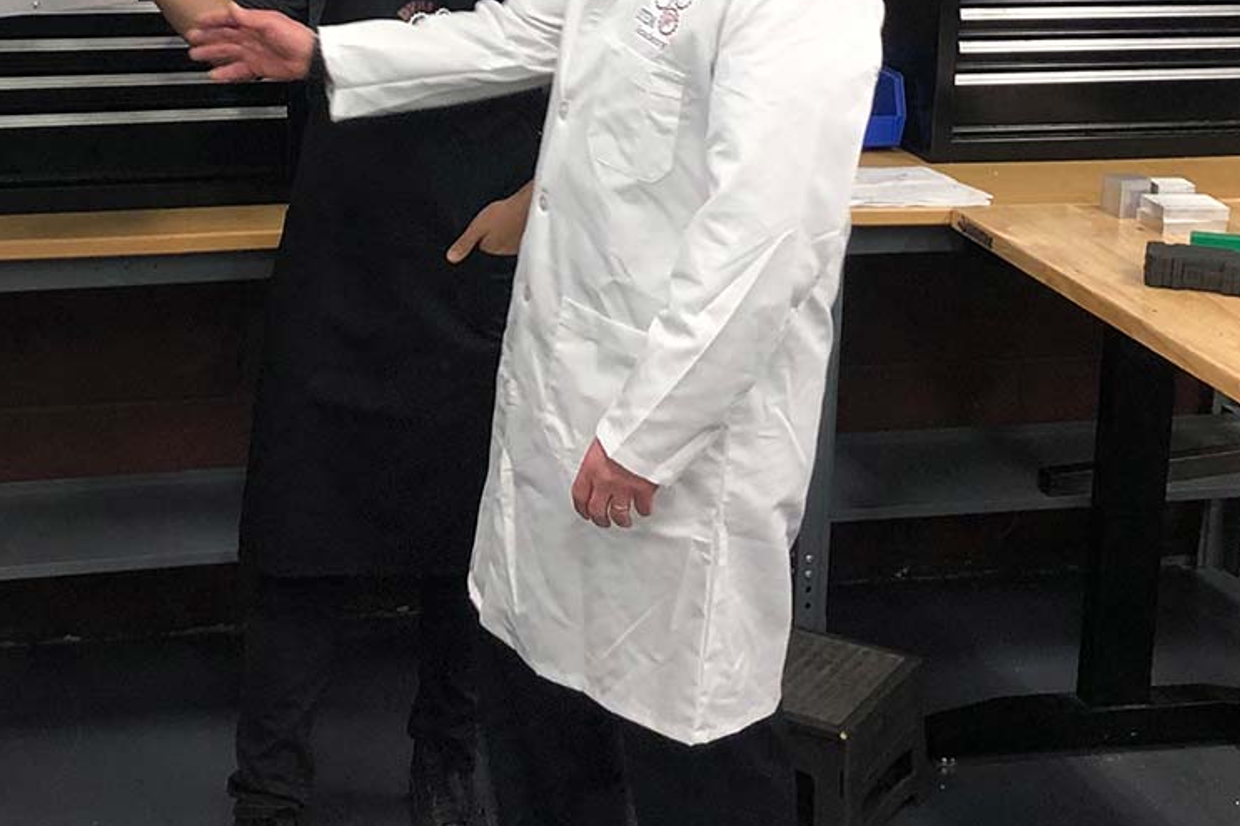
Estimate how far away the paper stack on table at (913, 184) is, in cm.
369.7
